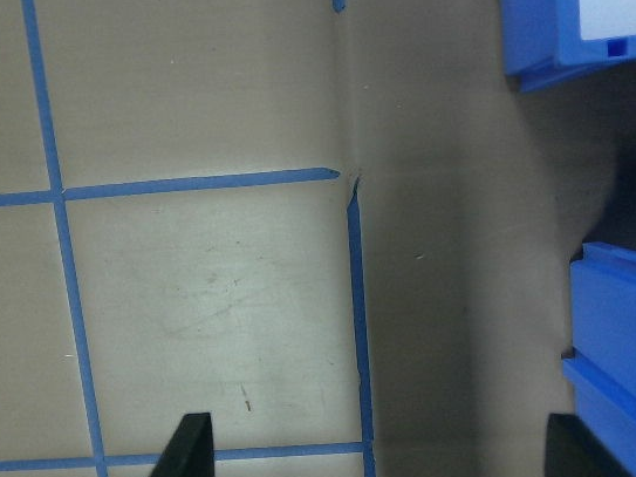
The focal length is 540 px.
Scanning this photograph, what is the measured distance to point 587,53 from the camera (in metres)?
0.290

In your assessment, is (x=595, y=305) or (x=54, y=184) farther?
(x=54, y=184)

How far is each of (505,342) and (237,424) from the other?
0.245 m

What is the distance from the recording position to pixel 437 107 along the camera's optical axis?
0.431 m

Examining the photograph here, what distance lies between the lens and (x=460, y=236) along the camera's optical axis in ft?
1.460

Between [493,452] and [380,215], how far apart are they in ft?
0.768

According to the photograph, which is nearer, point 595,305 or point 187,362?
point 595,305

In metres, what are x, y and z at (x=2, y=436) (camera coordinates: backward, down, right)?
(-0.492, 0.181, -0.287)

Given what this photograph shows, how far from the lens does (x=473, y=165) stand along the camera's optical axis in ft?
1.432

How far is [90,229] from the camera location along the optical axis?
459 mm

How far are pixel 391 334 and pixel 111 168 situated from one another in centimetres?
27.2

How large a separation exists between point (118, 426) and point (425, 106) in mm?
384

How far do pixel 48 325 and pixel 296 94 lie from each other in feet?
0.959

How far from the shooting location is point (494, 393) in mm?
463

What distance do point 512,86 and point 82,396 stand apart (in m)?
0.450

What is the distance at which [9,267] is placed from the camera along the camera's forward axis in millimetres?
468

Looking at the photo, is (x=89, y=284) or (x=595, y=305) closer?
(x=595, y=305)

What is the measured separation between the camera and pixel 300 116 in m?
0.437

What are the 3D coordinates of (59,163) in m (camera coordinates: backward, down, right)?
(-0.453, -0.062, -0.214)

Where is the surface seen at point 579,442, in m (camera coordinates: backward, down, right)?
(-0.121, 0.046, 0.059)

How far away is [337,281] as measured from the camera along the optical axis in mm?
456
